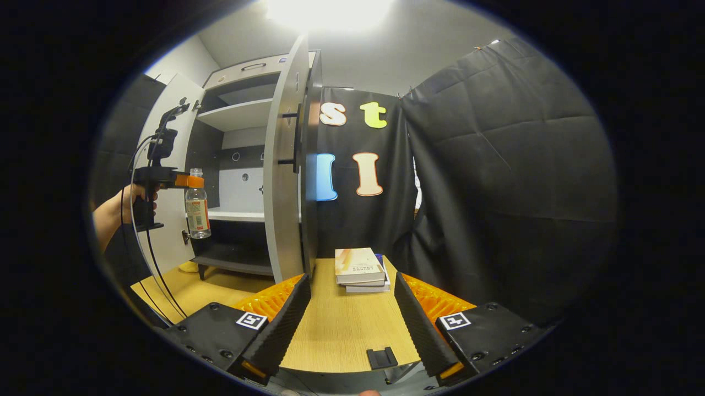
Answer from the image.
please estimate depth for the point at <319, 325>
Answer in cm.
Approx. 39.9 cm.

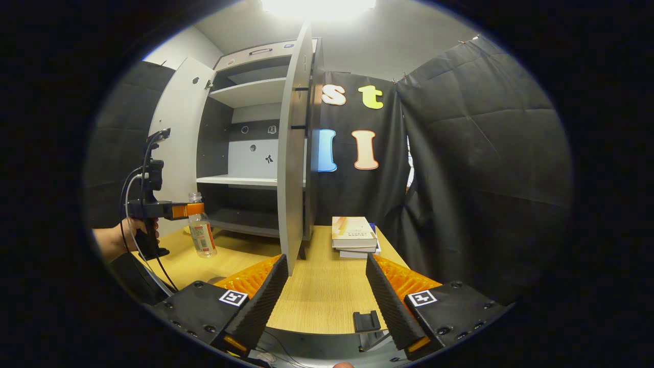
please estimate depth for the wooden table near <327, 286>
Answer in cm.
Approx. 44.1 cm.

